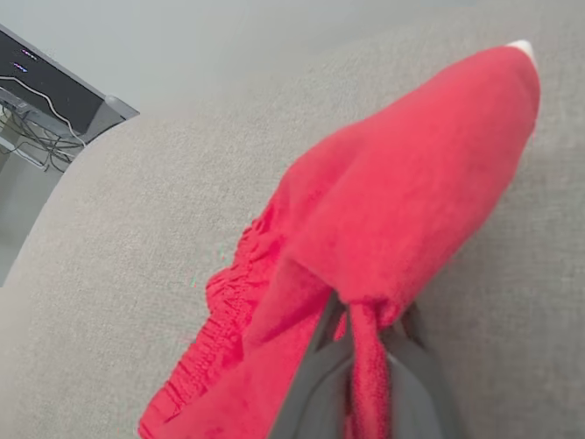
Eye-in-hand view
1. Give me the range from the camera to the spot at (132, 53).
I'd say 34.7in.
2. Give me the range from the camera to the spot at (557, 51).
I'd say 7.4in.
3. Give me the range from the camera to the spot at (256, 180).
I'd say 11.3in.
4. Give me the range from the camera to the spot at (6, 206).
I'd say 79.6in.
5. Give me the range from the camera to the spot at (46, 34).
I'd say 34.6in.
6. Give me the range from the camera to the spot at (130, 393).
I'd say 10.5in.
